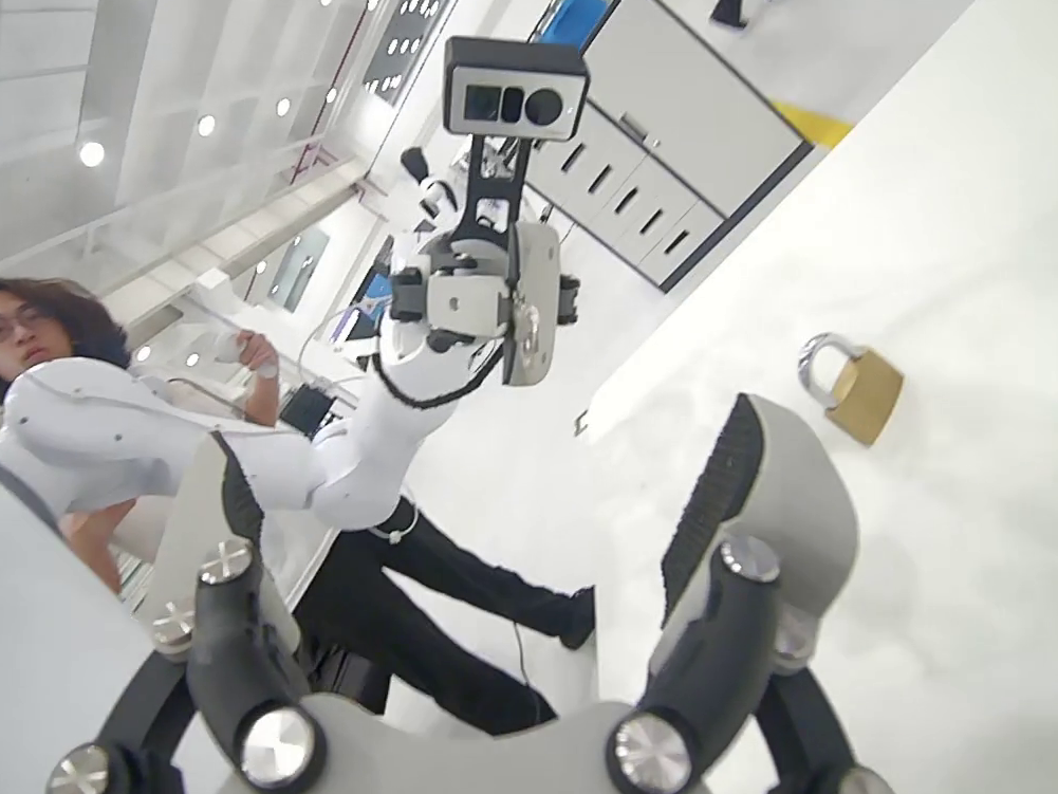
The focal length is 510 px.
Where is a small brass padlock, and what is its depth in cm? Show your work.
Position in the image: (861, 384)
Edge pixels: (823, 414), (874, 350)
Apparent size = sqrt((874 - 823)^2 + (414 - 350)^2) = 82 px
True size ≈ 4.5 cm
Distance = focal length * true size / apparent size = 510 * 4.5 / 82 = 28.0 cm
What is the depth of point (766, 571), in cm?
7.2
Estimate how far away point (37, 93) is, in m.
3.05
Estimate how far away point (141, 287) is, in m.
4.61
